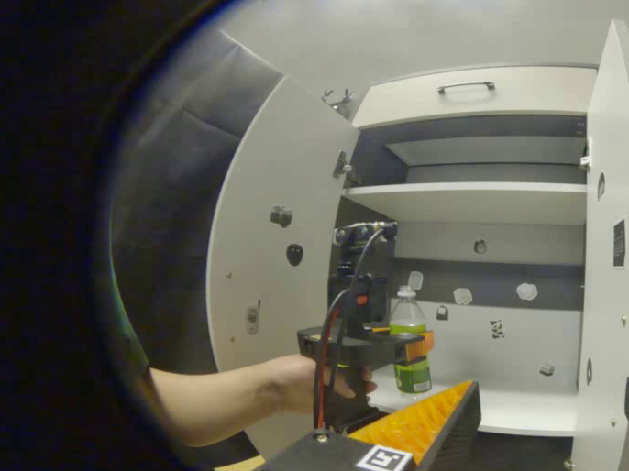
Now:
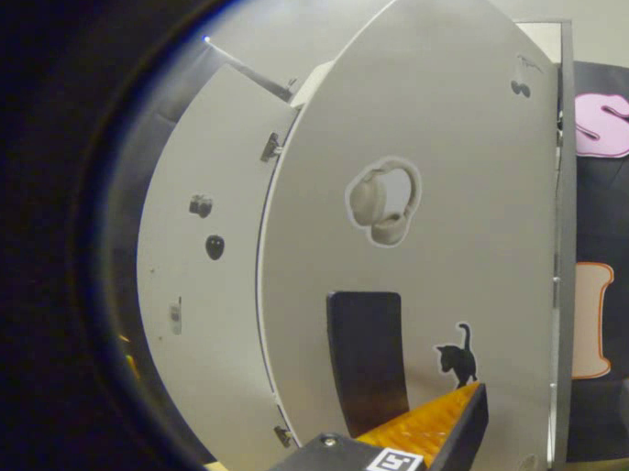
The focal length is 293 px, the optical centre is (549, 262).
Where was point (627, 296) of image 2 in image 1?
out of view
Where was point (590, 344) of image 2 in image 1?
hidden
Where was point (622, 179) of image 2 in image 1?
out of view
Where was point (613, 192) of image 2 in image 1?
out of view
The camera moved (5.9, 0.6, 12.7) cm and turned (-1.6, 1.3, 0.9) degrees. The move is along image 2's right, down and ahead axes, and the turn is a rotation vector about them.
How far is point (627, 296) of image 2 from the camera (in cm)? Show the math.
Same point in image 1: out of view, so can't triangulate
Depth by eye: about 69.0 cm
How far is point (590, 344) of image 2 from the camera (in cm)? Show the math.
Same point in image 1: hidden, so can't triangulate
Depth by eye: about 68.3 cm
